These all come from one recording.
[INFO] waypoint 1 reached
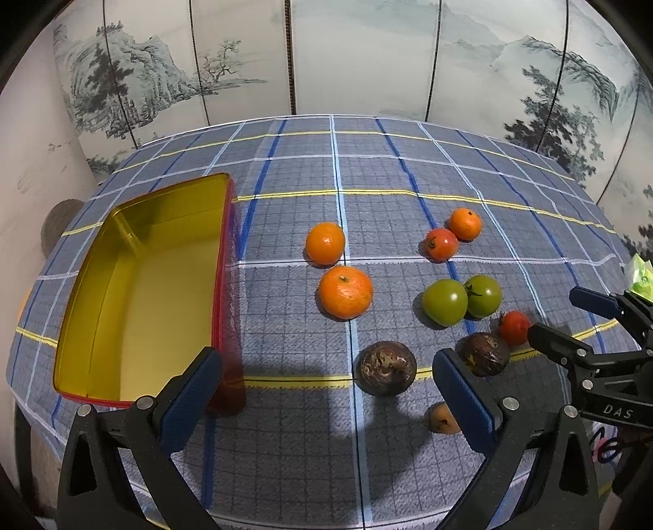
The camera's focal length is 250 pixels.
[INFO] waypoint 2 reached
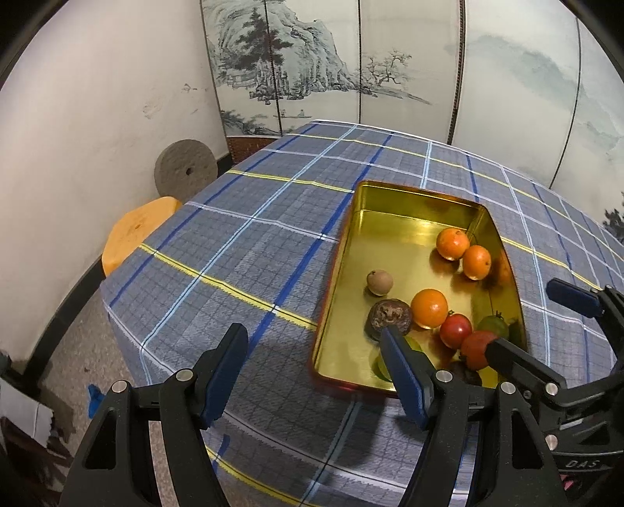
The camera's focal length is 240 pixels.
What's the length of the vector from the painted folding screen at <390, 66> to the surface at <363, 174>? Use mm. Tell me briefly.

roughly 794 mm

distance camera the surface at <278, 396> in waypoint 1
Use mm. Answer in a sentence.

The surface at <278, 396> in waypoint 1 sits about 158 mm away.

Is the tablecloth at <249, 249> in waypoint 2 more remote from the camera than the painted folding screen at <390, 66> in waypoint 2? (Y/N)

N

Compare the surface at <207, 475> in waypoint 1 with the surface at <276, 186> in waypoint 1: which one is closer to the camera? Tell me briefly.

The surface at <207, 475> in waypoint 1.

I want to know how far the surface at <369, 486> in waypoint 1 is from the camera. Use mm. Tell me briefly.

116 mm or so.

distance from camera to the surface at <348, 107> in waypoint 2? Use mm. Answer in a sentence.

Its depth is about 1014 mm.

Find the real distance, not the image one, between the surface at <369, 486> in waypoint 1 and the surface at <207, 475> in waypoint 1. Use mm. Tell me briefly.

Looks like 110 mm.

